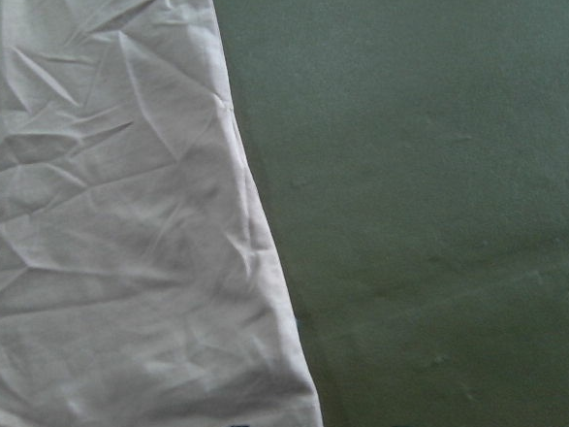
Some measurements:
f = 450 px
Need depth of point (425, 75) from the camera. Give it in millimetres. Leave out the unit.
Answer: 202
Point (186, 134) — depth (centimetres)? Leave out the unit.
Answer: 20.1
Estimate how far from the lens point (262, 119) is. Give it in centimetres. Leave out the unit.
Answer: 20.3
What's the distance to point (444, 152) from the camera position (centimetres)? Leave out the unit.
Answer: 18.9
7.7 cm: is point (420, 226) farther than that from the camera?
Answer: Yep.
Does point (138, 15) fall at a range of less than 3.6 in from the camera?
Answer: Nope.
